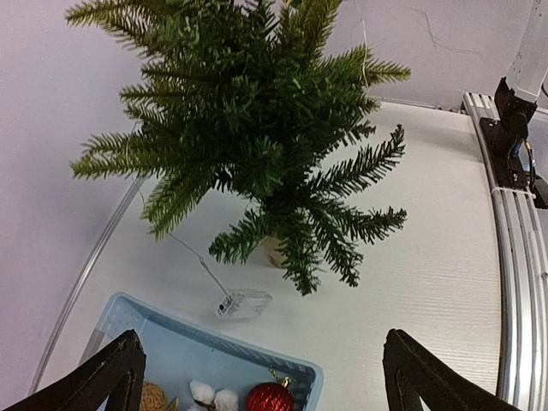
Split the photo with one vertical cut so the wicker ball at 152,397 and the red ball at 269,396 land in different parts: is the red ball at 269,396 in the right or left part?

right

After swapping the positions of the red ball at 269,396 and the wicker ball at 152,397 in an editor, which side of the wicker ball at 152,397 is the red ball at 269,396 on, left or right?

left

